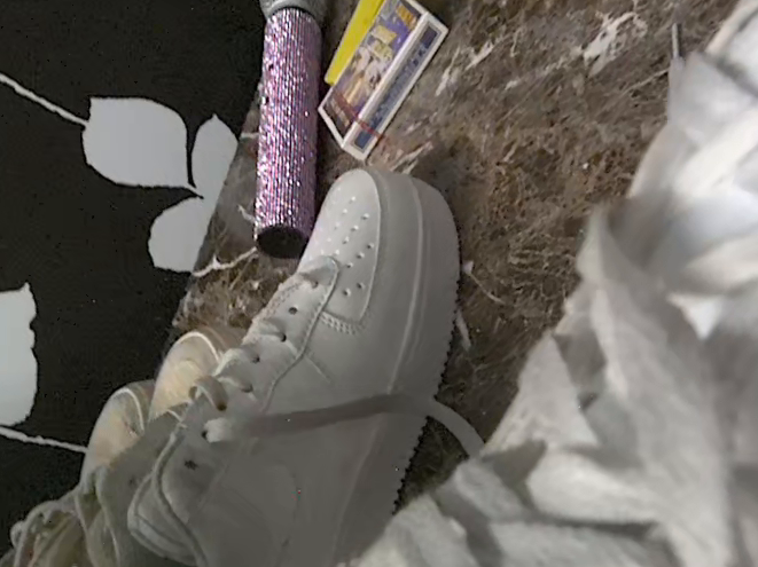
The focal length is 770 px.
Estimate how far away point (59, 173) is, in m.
0.626
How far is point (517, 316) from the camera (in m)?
0.331
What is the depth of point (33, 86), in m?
0.609
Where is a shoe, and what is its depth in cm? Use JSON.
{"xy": [267, 495], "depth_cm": 28.6}
